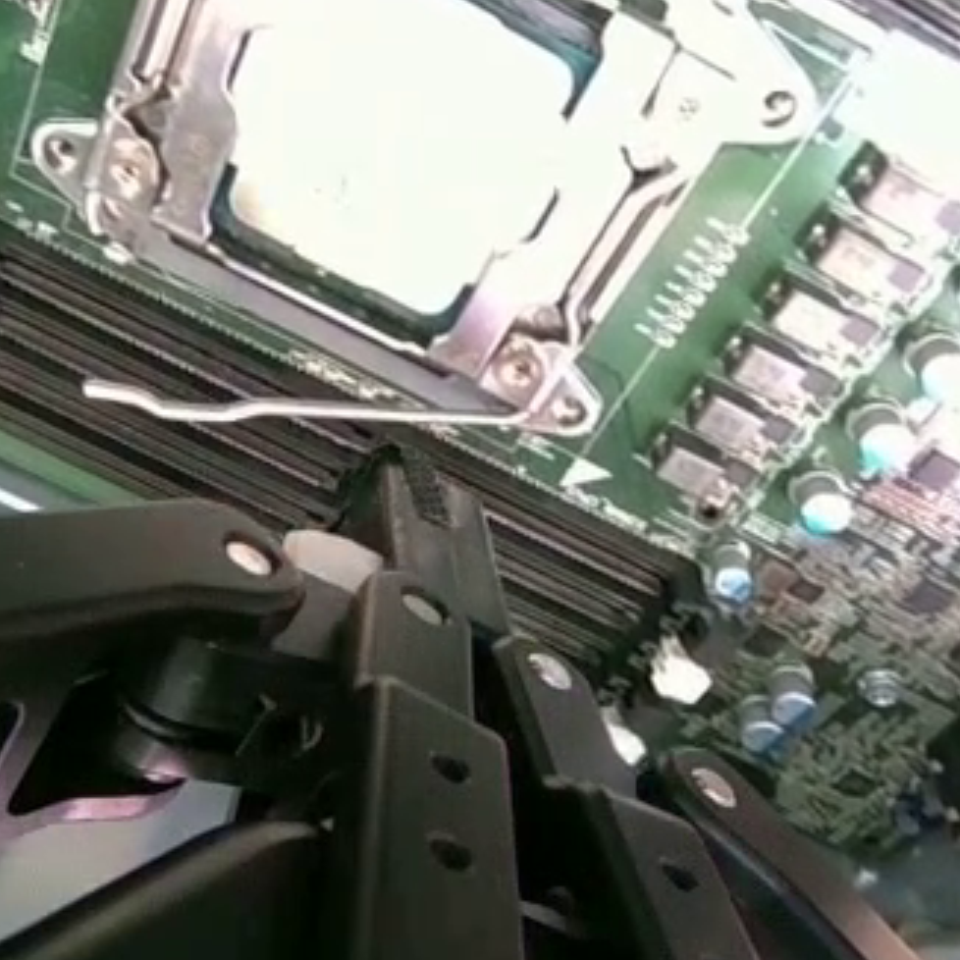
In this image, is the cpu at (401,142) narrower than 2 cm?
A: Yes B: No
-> B: No
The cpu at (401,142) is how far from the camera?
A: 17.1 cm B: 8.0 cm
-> A: 17.1 cm
